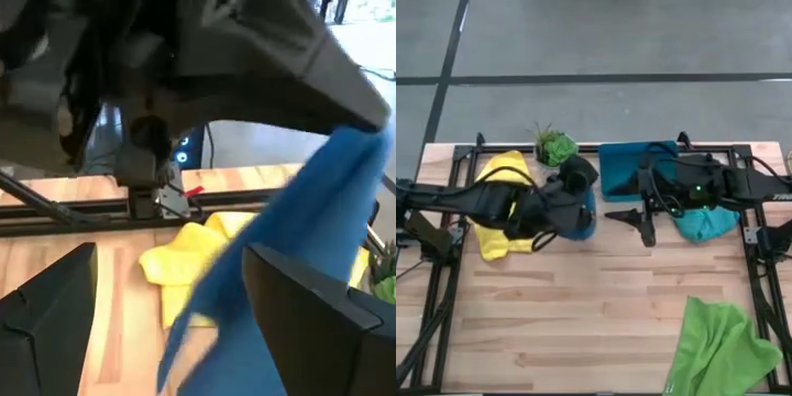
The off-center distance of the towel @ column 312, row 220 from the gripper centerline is 2 in right.
